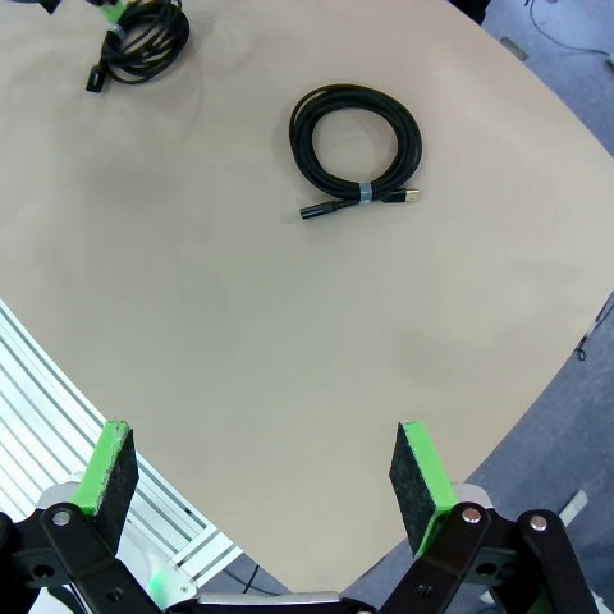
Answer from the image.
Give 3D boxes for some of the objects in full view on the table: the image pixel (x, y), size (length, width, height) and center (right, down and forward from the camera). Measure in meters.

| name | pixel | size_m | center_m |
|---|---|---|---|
| coiled black cable | [389, 187] | [0.127, 0.126, 0.021] | [0.048, -0.155, 0.427] |

